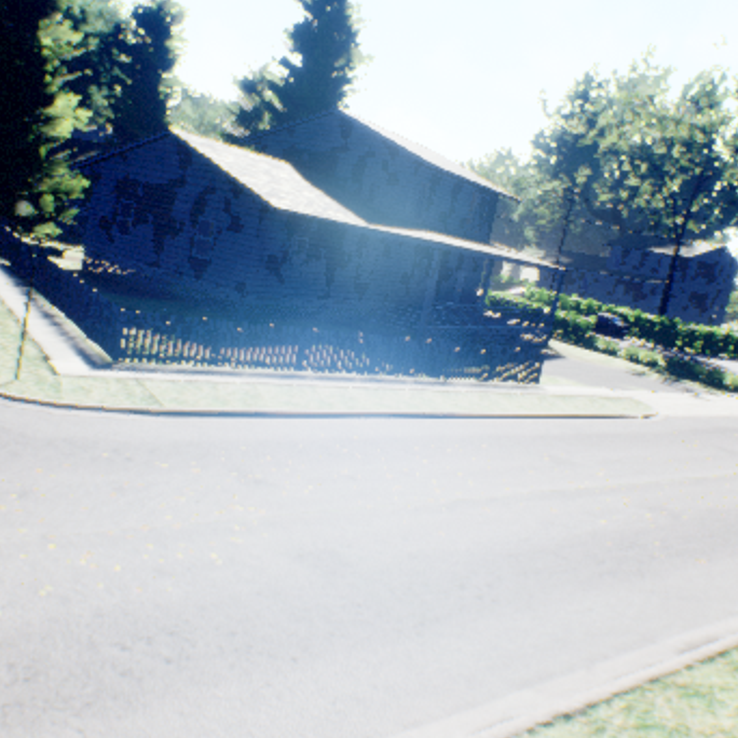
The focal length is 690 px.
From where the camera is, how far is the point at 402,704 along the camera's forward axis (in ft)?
21.9

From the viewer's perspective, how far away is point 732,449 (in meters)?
21.1

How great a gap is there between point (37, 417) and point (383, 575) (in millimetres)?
6613

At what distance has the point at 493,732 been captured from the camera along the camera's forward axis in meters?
6.37

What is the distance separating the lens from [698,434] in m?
22.4

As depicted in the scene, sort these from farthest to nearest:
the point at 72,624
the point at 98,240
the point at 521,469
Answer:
the point at 98,240 → the point at 521,469 → the point at 72,624

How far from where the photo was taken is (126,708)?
588cm

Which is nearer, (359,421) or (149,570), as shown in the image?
(149,570)

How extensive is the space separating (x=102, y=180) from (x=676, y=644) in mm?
28799

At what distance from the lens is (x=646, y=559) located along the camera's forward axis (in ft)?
36.9

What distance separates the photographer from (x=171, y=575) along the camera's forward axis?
26.0 feet

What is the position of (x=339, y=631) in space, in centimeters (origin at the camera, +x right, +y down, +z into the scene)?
(-31, 272, 757)

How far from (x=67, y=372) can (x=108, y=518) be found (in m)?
6.55

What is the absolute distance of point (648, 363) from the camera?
39.3 m

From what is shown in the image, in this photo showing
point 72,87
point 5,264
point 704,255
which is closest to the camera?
point 5,264

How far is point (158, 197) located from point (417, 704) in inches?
997

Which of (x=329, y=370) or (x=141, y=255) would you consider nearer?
(x=329, y=370)

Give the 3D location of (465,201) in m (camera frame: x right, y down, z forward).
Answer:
(5.33, -9.44, 37.73)

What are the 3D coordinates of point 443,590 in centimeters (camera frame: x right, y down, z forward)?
(92, 270, 891)

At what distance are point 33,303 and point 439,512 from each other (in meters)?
15.2

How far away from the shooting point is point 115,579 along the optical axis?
7609 millimetres

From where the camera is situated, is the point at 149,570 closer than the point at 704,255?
Yes

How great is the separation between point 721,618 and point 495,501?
3.83 metres
